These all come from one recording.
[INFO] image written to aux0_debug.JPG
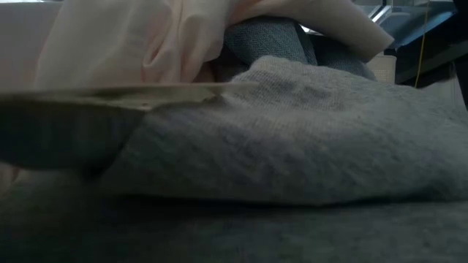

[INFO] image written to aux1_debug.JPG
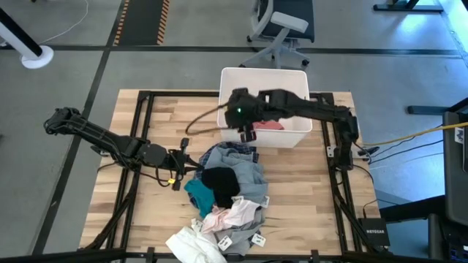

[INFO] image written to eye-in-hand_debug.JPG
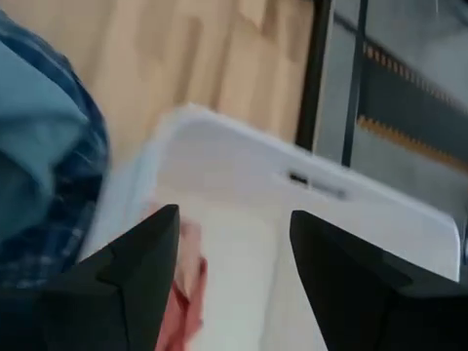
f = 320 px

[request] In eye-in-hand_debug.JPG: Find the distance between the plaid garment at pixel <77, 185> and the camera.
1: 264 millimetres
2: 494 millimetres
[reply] 1
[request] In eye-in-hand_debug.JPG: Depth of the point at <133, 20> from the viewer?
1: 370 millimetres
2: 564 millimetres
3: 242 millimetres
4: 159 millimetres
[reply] 1
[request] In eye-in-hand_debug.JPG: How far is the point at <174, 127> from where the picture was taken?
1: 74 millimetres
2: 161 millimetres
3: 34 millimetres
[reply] 2
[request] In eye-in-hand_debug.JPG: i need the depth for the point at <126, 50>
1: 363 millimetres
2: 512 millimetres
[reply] 1
